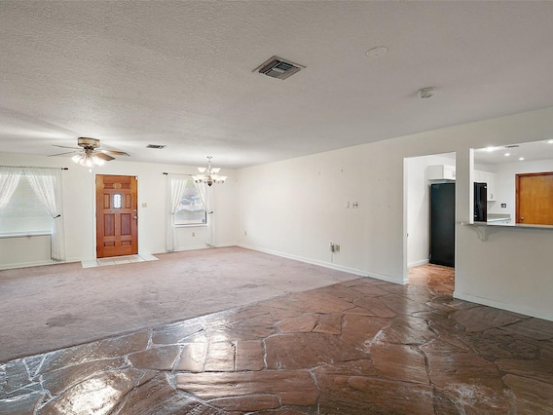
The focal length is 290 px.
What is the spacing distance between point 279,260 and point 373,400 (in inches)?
198

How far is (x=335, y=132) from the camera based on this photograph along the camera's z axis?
452cm

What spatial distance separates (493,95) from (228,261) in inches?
225

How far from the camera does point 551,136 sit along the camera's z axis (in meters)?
3.35

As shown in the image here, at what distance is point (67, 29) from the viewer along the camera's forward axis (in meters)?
1.81

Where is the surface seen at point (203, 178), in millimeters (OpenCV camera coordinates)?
(-1727, -681, 6951)

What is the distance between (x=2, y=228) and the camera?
20.7 feet

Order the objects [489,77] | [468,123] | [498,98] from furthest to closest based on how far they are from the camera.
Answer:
1. [468,123]
2. [498,98]
3. [489,77]

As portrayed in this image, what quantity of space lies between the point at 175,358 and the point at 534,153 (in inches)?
299

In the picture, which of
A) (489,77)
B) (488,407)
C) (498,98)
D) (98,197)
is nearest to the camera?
(488,407)

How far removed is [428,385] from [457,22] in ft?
8.24

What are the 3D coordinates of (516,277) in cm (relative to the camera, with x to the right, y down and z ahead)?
(305, 88, 370)

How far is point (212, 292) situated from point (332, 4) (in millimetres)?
4041

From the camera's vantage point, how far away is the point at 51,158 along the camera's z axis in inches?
263

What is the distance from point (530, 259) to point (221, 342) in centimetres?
380

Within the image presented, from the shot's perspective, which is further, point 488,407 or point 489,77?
point 489,77

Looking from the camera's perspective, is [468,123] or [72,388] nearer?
[72,388]

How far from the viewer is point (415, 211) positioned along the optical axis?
246 inches

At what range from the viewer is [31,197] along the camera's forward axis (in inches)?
258

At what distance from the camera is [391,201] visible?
16.6 ft

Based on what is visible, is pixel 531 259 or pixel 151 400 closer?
pixel 151 400

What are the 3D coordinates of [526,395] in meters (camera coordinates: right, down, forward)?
(1.80, 1.35, 2.10)

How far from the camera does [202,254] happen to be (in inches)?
310
